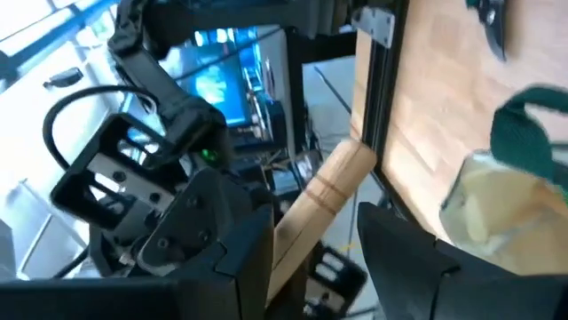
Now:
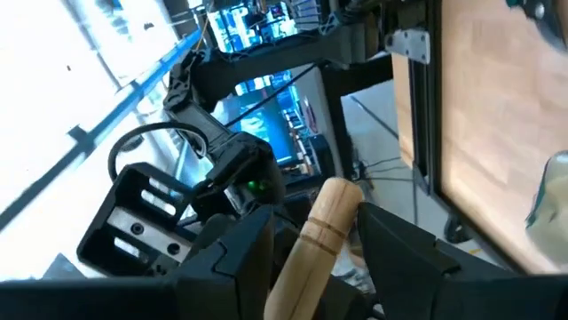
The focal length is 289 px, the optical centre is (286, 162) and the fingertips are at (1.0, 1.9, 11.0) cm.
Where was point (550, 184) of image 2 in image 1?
[464, 177]
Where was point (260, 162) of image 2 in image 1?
[212, 132]
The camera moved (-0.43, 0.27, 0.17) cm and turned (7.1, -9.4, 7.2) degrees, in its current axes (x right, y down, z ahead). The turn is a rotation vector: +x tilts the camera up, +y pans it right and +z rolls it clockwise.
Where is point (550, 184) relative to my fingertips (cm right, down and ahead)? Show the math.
Match in image 1: (464, 177)
Lens distortion: small
Without the rotation = (464, 177) rotated by (-7.1, 9.4, -7.2) degrees = (543, 189)
Shift in x = 543 - 550 = -7 px, too small to triangulate
Depth by eye ~ 18.9 cm
Right of the camera ~ 17.6 cm
Down from the camera ~ 1.4 cm
From the fingertips = (right, down, depth) - fingertips = (17.6, 1.4, 18.9) - (1.0, 1.9, 11.0) = (16.6, -0.5, 7.9) cm
If I closed now, would that point be between the fingertips? no
